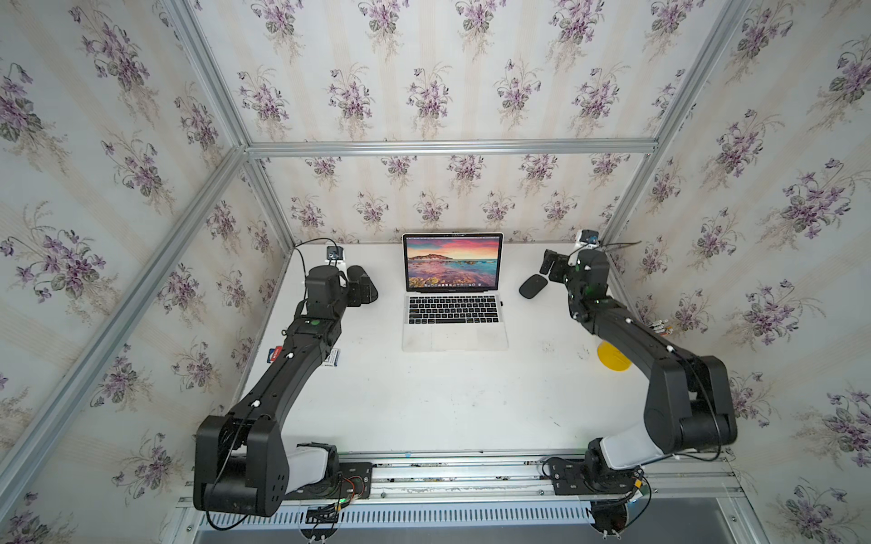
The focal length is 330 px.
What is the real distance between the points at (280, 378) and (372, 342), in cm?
48.7
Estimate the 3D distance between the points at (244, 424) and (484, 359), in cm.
65.0
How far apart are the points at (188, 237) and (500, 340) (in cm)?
81.6
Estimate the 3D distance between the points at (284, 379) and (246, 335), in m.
0.598
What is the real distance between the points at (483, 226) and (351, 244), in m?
0.501
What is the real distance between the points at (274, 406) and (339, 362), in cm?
49.9
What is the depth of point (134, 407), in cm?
63.1
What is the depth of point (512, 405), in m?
0.864
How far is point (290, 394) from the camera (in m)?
0.489
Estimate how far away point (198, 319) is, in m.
0.804
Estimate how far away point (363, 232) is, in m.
1.230
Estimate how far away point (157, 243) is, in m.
0.679
